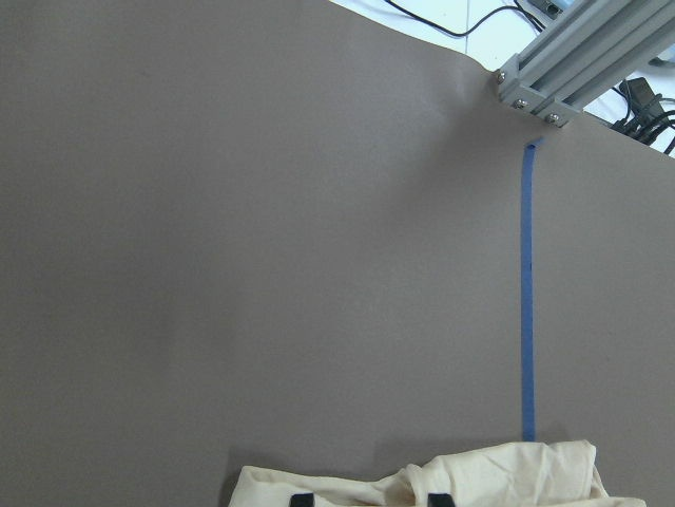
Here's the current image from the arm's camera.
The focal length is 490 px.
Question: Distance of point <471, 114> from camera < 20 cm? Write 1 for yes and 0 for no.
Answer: 0

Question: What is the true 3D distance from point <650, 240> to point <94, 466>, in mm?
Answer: 437 mm

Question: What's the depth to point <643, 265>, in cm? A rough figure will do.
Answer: 40 cm

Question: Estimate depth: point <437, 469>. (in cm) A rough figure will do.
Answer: 28 cm

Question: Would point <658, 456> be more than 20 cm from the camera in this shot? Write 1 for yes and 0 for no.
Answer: 1

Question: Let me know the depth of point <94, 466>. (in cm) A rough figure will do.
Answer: 22 cm

